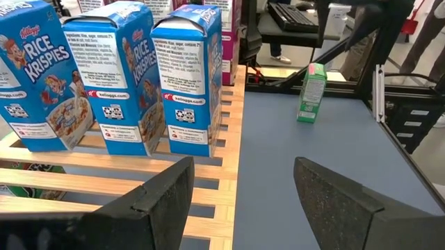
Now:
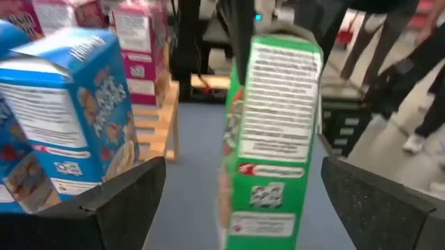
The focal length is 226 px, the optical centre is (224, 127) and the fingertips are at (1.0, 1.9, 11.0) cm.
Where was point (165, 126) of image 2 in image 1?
[239, 99]
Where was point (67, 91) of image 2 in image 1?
[202, 43]
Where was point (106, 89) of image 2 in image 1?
[214, 52]
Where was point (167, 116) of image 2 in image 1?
[240, 91]
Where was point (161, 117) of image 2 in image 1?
[235, 93]
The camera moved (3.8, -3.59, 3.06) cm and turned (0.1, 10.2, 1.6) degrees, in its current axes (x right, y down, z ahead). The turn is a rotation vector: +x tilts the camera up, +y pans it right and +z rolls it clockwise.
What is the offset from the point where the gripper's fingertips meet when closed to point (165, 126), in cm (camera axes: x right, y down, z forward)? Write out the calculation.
Same point in image 1: (239, 99)
Lens distortion: small
With the camera's turn undone = (239, 99) rotated by (-0.1, -10.2, -1.6) degrees = (198, 99)
Disparity in x = 198 − 165 = 33 px
Pixels from centre = 198 − 224 = -26 px
Depth = (focal length × move right − pixels from centre × move ahead) / disparity = (226 × 3.8 − (-26) × 3.06) / 33 = (858.8 − (-79.56)) / 33 = 938.36 / 33 = 28.4 cm
Right of the camera = (x − centre x) × depth / focal length = (165 − 224) × 28.4 / 226 = -7.4 cm
Down from the camera = (y − centre y) × depth / focal length = (126 − 127) × 28.4 / 226 = -0.1 cm
Offset = (right, down, depth) − fingertips = (-7.4, -0.1, 28.4) − (1.0, 1.9, 11.0) = (-8.4, -2.0, 17.4) cm
Between the fingers? no
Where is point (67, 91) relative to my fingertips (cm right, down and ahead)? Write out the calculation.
Same point in image 1: (202, 43)
Lens distortion: small
With the camera's turn undone = (202, 43) rotated by (-0.1, -10.2, -1.6) degrees = (158, 42)
Disparity in x = 158 − 67 = 91 px
Pixels from centre = 158 − 224 = -66 px
Depth = (focal length × move right − pixels from centre × move ahead) / disparity = (226 × 3.8 − (-66) × 3.06) / 91 = (858.8 − (-201.96)) / 91 = 1060.76 / 91 = 11.7 cm
Right of the camera ≈ -8.3 cm
Down from the camera ≈ -1.9 cm
Offset = (right, down, depth) − fingertips = (-8.3, -1.9, 11.7) − (1.0, 1.9, 11.0) = (-9.3, -3.8, 0.7) cm
Between the fingers? no
